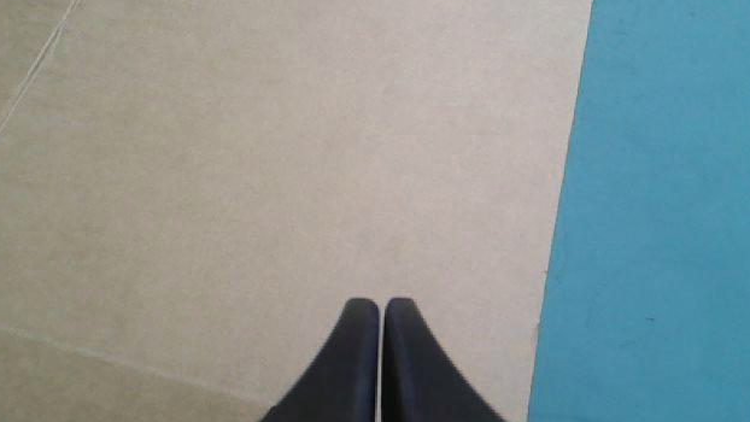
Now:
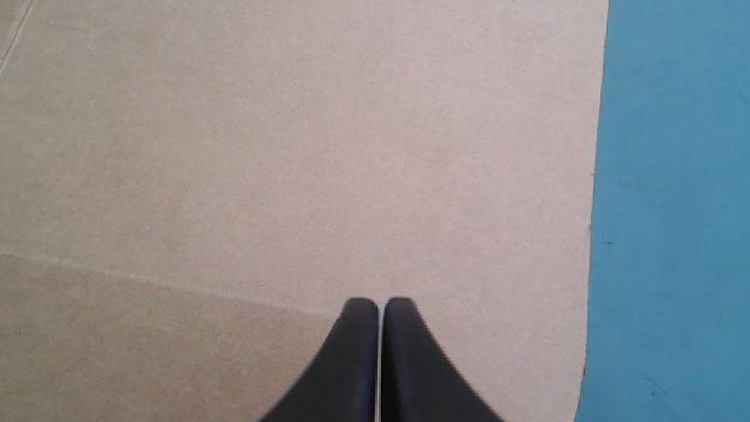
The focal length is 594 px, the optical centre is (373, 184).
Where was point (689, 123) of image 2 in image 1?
[729, 200]
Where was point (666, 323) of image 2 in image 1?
[714, 407]
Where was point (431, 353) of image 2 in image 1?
on the gripper
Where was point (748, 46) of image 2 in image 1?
out of view
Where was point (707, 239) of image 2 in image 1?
out of view
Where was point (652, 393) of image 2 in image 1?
out of view
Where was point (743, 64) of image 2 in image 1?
out of view
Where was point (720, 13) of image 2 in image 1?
out of view
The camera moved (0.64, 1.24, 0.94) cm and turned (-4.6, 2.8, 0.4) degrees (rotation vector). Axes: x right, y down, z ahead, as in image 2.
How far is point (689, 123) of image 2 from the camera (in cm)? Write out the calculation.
Same point in image 1: (729, 200)
Lens distortion: small
With the camera's turn undone = (729, 200) rotated by (4.6, -2.8, -0.4) degrees = (691, 150)
Shift in y = 150 - 123 = 27 px
Pixels from centre = 150 - 184 = -34 px
Depth = (focal length · move down - pixels from centre · move ahead) / shift = (594 · 1.24 - (-34) · 0.94) / 27 = (736.56 - (-31.96)) / 27 = 768.52 / 27 = 28.5 cm
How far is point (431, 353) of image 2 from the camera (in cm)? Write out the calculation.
Same point in image 1: it moves with the camera, so can't triangulate
Depth ≈ 9.5 cm
